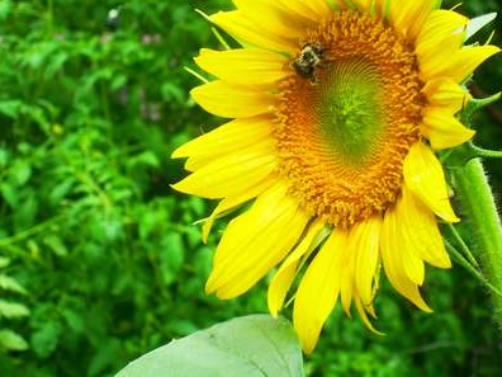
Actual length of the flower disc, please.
0.085 meters
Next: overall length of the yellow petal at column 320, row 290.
0.048 meters
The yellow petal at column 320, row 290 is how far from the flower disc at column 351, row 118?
0.085 meters
